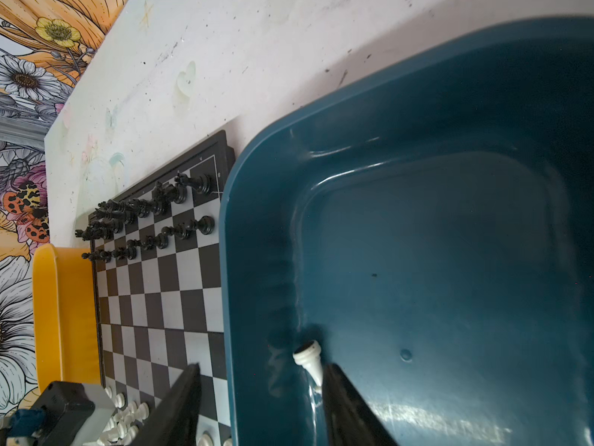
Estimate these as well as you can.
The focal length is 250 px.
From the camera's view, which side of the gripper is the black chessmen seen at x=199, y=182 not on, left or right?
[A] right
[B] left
[A]

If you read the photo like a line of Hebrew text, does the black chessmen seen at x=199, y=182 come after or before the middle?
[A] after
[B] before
[A]

